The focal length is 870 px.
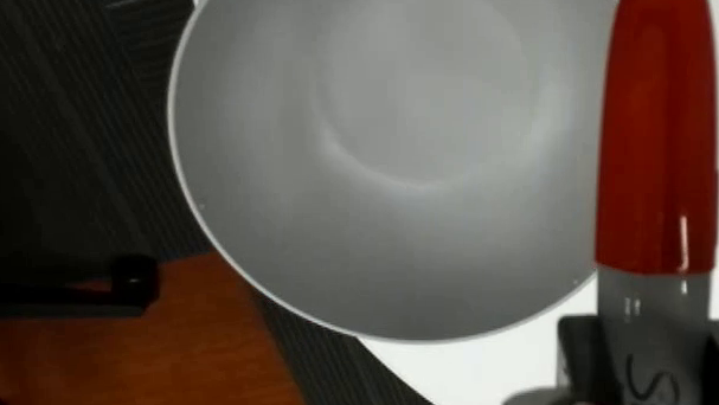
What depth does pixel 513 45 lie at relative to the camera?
355 mm

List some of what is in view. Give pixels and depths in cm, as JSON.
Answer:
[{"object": "grey bowl", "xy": [410, 111], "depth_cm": 37.4}, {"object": "red cap", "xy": [657, 126], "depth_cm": 14.5}]

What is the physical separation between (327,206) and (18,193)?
3.396 ft

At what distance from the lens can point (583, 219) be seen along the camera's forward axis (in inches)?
13.78

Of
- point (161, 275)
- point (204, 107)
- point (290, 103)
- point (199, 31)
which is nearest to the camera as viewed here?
point (199, 31)

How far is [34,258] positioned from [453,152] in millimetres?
1110

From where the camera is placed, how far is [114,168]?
1.269 m

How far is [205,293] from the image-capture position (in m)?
1.346

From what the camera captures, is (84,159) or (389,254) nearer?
(389,254)

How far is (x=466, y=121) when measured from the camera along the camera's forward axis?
0.375 m

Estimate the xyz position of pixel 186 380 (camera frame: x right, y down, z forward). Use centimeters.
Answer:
(-27.4, 28.8, 143.4)

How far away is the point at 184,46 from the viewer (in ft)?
0.972

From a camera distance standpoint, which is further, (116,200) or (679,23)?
(116,200)

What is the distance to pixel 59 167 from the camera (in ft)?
4.199

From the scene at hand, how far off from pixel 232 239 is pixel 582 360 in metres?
0.219

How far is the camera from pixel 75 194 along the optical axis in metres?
1.299

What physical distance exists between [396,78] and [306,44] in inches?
1.54

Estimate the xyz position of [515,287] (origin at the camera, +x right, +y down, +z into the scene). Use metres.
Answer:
(0.065, 0.035, 0.354)
